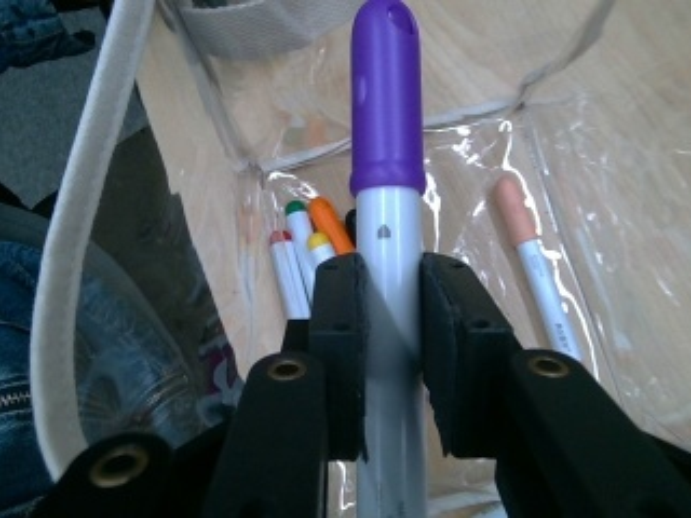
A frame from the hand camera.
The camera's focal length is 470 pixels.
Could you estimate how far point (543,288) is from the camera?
29.4 centimeters
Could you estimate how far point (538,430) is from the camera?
6.1 centimeters
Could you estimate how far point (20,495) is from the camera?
23.4 centimeters
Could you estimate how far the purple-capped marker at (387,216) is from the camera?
11.4 centimeters
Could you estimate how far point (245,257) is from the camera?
32.0 centimeters
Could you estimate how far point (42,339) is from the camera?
11.0 centimeters
